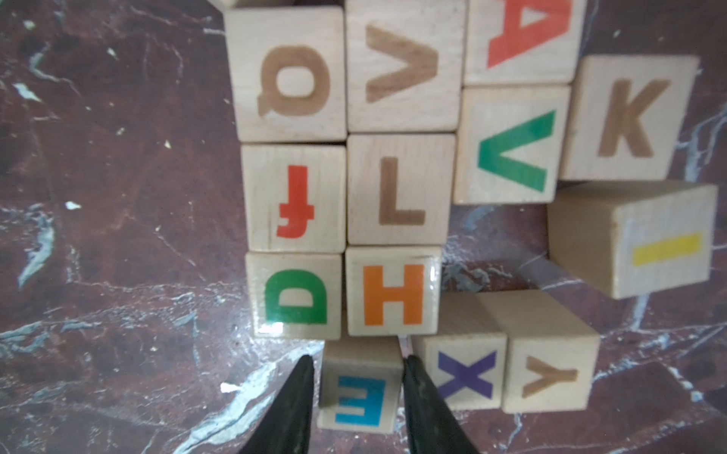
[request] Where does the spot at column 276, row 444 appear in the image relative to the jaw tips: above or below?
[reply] In the image, the spot at column 276, row 444 is below the jaw tips.
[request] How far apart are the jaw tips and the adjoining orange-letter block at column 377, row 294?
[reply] It measures 3.3 centimeters.
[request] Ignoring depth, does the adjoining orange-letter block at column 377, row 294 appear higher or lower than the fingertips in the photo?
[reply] In the photo, the adjoining orange-letter block at column 377, row 294 appears higher than the fingertips.
